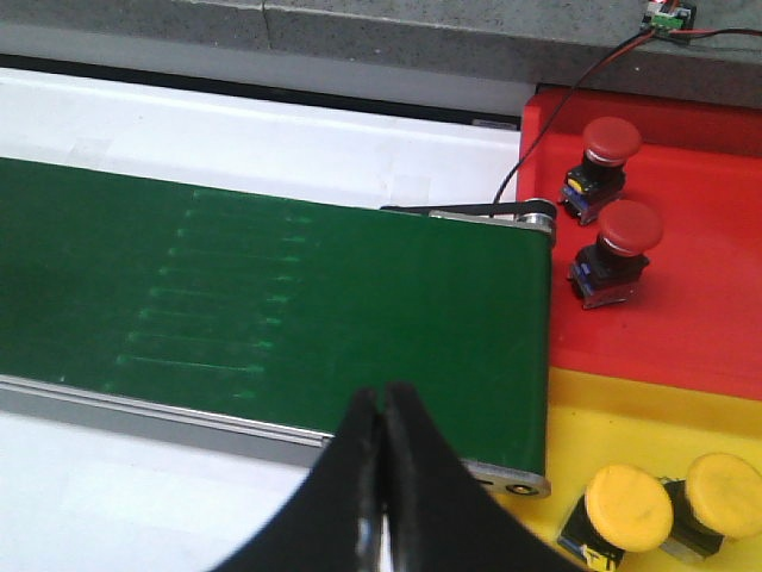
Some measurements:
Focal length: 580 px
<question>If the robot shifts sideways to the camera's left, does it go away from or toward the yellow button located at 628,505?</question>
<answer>away from</answer>
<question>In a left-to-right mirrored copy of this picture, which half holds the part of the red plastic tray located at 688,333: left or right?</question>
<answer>left</answer>
